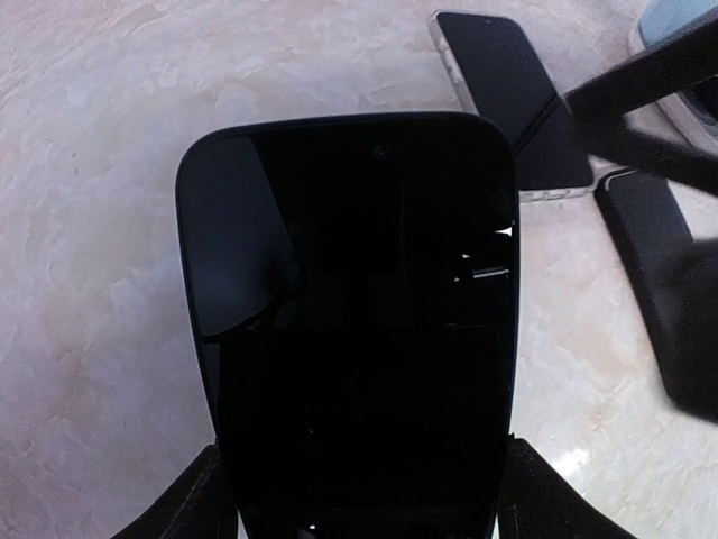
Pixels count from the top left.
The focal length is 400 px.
Which would the camera see as farther away: pixel (472, 176) or pixel (187, 338)?
pixel (187, 338)
Which would the camera see as farther away: pixel (662, 508) or pixel (406, 289)?
pixel (662, 508)
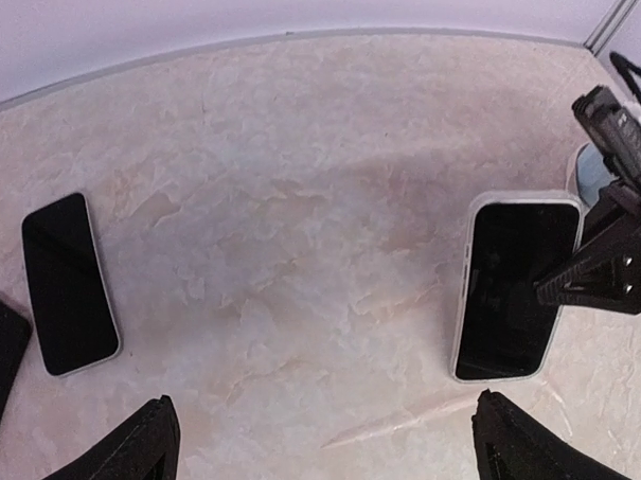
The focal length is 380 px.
Which would the camera see as farther away: pixel (634, 362) or pixel (208, 43)?
pixel (208, 43)
Which would the camera see as farther away: pixel (117, 391) or pixel (426, 0)?
pixel (426, 0)
